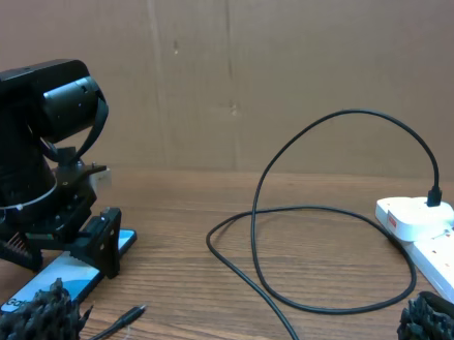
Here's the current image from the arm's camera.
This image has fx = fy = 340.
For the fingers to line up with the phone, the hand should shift 8 in to the left.
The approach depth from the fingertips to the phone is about 9 in.
